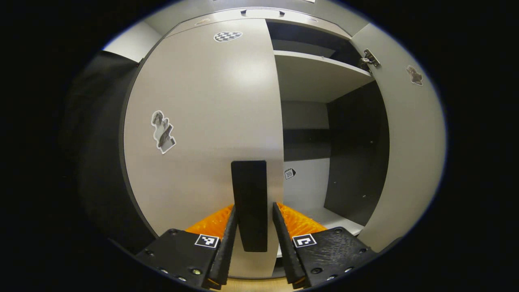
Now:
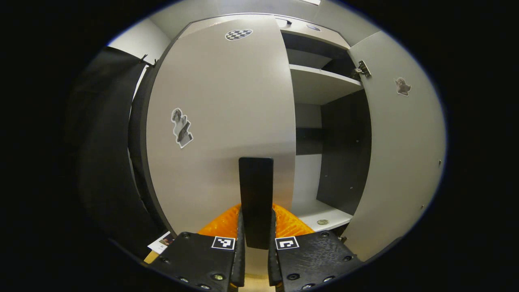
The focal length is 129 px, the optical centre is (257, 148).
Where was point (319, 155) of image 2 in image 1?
[327, 160]
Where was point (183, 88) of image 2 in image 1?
[162, 85]
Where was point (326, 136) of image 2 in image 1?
[335, 137]
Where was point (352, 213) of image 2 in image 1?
[364, 223]
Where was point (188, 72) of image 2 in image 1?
[169, 68]
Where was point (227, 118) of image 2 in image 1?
[207, 116]
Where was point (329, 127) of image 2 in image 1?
[337, 127]
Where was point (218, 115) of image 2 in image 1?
[197, 113]
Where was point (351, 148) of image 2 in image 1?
[364, 150]
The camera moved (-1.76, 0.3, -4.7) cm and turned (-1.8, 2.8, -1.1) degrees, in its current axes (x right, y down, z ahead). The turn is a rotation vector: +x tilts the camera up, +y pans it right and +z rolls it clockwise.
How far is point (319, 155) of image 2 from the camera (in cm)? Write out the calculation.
Match in image 1: (327, 160)
Lens distortion: too large to triangulate
Estimated depth ≈ 46.8 cm
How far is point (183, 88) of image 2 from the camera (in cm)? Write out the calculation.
Match in image 1: (162, 85)
Lens distortion: too large to triangulate
Estimated depth ≈ 16.0 cm
